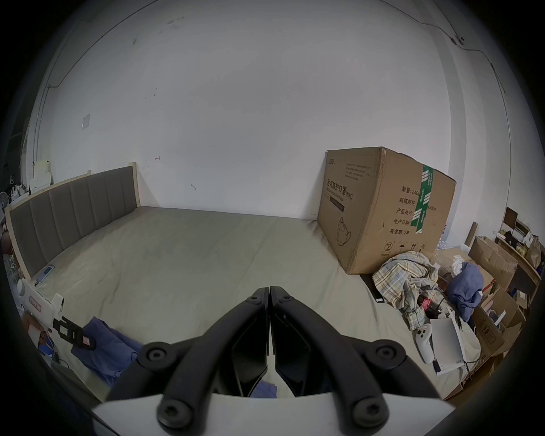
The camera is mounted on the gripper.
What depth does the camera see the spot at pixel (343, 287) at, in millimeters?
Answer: Around 509 mm.
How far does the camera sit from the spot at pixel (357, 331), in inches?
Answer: It's 13.2 in away.
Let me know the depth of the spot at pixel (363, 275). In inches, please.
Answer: Roughly 22.6 in.
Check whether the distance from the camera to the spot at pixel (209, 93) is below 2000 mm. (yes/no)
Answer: yes
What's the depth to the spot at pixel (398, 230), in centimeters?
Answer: Maybe 50.2 cm.
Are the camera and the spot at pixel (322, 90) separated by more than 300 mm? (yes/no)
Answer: yes
